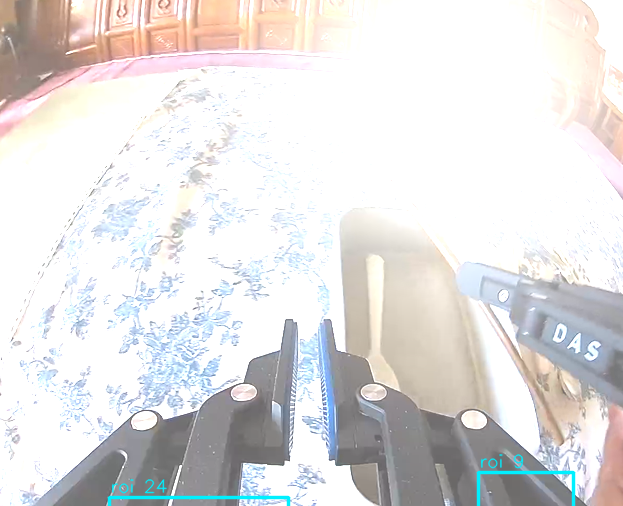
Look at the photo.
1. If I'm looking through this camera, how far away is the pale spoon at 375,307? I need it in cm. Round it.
25 centimetres
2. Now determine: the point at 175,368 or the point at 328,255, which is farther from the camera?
the point at 328,255
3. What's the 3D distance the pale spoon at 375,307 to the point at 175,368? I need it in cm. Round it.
16 centimetres
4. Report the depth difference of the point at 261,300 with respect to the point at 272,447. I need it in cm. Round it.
18 centimetres
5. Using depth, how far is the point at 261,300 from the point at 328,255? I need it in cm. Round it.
7 centimetres
